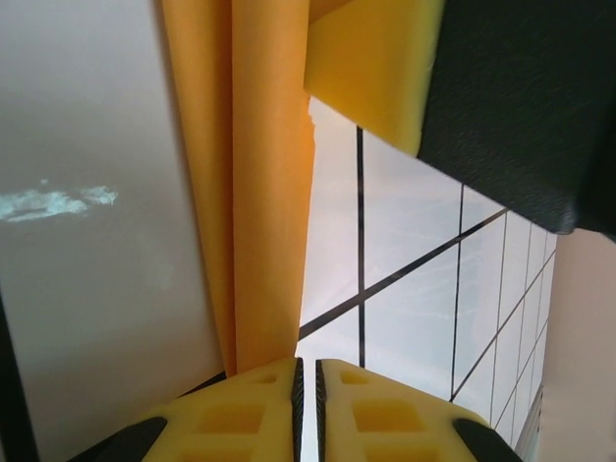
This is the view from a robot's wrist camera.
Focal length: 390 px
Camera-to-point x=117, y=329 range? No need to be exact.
7 centimeters
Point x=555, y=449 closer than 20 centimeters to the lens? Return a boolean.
false
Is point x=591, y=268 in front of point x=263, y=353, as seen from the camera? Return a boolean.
false
